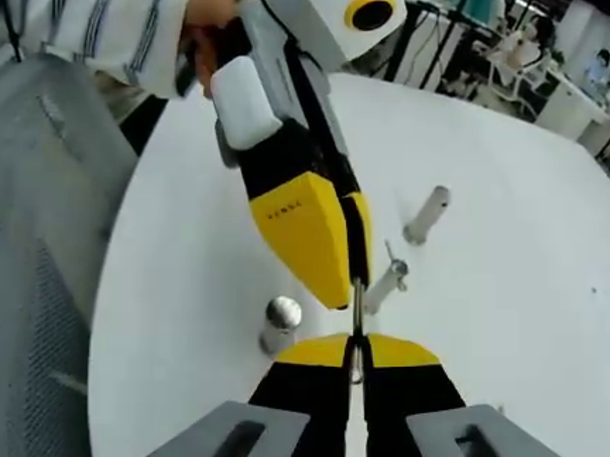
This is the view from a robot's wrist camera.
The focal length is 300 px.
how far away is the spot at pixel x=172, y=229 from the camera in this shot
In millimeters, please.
approximately 243 millimeters
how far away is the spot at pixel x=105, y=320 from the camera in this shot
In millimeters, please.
approximately 182 millimeters
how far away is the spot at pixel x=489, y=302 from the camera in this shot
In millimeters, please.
approximately 248 millimeters
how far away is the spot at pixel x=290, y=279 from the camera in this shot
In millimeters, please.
approximately 235 millimeters
